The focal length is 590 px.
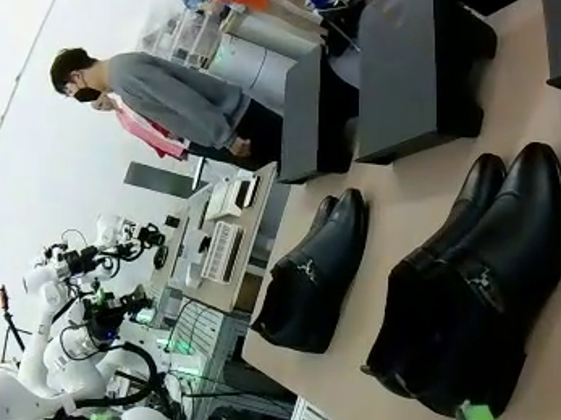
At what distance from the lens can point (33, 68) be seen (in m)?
4.94

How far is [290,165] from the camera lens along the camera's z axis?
46.66 inches

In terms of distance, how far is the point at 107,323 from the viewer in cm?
128.8

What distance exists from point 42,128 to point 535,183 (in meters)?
5.04

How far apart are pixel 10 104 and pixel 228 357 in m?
3.78

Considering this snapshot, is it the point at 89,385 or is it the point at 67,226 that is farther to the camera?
the point at 67,226

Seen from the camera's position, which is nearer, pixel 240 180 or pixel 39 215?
pixel 240 180

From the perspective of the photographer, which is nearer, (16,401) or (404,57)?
(404,57)

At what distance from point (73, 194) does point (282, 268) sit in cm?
442.4

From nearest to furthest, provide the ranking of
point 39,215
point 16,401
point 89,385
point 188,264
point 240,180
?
1. point 16,401
2. point 89,385
3. point 240,180
4. point 188,264
5. point 39,215

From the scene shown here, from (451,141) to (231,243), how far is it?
1674mm

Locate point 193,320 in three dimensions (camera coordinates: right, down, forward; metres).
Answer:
(-0.401, 0.506, 2.631)

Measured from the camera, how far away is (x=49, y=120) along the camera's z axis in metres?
4.95

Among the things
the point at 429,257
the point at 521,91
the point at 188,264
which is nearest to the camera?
the point at 429,257

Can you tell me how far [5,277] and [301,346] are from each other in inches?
175.58

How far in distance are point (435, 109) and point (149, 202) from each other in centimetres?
471.5

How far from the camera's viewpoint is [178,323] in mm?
2953

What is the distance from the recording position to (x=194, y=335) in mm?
2525

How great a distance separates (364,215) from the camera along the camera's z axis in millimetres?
924

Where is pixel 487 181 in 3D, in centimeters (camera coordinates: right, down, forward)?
(21.8, -3.2, 59.2)

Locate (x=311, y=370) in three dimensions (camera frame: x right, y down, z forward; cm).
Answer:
(5.0, 25.9, 91.9)

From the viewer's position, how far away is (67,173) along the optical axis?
4.95 meters

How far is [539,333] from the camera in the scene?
487mm
